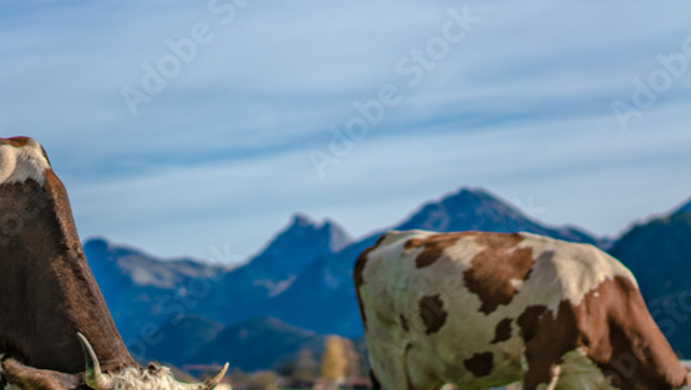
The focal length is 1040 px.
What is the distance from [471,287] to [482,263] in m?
0.41

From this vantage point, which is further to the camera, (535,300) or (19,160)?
(535,300)

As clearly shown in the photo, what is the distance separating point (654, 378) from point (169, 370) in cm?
968

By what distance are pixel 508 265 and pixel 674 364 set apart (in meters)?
2.74

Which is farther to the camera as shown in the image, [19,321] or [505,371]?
[505,371]

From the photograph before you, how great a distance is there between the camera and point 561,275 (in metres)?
15.3

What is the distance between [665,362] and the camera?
15.2m

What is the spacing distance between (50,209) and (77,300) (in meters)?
1.04

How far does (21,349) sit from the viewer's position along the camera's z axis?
8.01 metres

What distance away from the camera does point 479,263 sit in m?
15.8

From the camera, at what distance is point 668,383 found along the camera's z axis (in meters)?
15.0

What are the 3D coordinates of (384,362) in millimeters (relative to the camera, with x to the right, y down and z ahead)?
(619, 2670, 16436)

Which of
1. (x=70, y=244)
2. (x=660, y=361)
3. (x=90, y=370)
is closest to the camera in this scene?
(x=90, y=370)

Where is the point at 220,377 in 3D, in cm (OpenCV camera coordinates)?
(-93, 136, 761)

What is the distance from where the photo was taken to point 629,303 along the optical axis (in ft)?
51.0

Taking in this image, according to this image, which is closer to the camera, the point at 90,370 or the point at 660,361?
the point at 90,370

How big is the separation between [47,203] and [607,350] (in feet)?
31.2

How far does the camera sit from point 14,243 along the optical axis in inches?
329

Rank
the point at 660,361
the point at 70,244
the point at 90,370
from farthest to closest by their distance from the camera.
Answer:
the point at 660,361
the point at 70,244
the point at 90,370

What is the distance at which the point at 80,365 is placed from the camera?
752cm

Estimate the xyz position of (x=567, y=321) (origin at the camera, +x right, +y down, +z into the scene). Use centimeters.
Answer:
(320, 183, 1509)

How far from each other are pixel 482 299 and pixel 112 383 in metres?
9.23

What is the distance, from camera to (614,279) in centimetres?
1568
